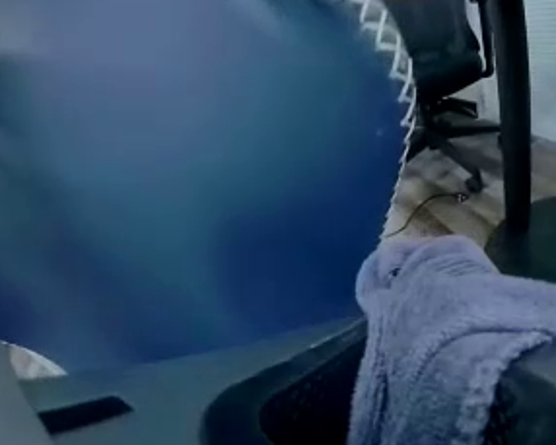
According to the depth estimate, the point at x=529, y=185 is 21.1 inches from the camera.
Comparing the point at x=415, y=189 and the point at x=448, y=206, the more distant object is the point at x=415, y=189.
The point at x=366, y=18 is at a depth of 3.7 inches.
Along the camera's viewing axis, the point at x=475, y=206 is 31.6 inches out.
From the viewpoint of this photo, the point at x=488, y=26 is 25.1 inches away.
